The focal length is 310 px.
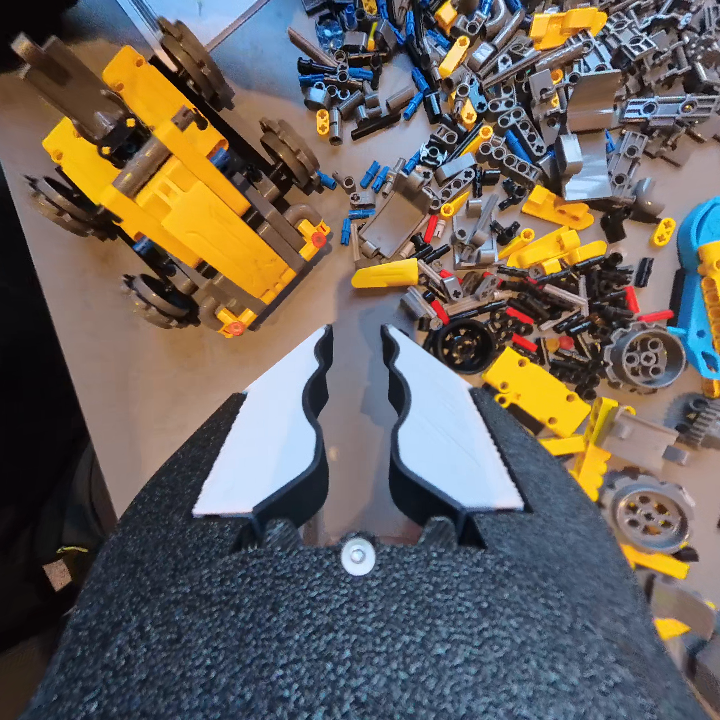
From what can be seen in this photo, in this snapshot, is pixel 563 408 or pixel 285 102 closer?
pixel 563 408

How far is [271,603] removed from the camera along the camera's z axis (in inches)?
1.80

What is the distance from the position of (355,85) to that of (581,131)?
130 mm

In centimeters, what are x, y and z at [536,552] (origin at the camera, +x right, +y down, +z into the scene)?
(3.2, 3.5, 5.6)

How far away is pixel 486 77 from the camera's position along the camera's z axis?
181 millimetres

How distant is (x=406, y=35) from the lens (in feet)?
0.598

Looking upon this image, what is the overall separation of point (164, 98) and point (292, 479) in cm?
20.2

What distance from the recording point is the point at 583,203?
0.169 meters

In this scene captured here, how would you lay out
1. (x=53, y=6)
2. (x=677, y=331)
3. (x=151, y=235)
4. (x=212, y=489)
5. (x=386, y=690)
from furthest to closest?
(x=53, y=6) > (x=677, y=331) > (x=151, y=235) > (x=212, y=489) > (x=386, y=690)

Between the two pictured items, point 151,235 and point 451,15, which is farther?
point 451,15

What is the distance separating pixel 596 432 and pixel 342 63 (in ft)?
0.853

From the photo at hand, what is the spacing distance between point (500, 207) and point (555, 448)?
0.140 meters

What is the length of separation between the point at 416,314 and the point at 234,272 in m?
0.099

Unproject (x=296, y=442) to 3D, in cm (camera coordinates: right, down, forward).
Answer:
(-1.6, 2.1, 7.7)

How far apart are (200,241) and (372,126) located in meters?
0.129

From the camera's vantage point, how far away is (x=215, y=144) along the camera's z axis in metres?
0.156

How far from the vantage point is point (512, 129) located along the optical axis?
176mm

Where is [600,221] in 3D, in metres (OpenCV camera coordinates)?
(0.137, -0.079, 0.175)

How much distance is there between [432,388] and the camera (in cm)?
9.6

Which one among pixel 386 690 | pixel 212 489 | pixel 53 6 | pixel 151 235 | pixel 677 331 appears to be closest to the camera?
pixel 386 690

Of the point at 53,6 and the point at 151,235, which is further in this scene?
the point at 53,6

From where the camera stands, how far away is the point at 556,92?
0.544ft

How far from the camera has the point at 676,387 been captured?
0.171 metres
